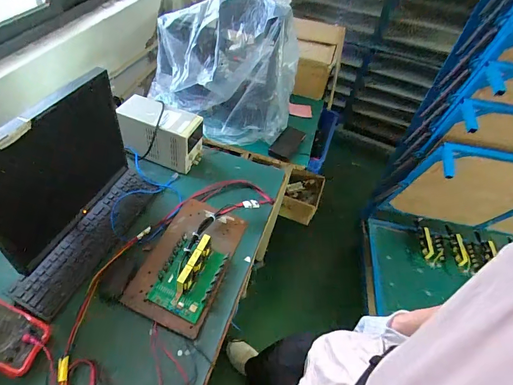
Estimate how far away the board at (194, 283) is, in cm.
74.8
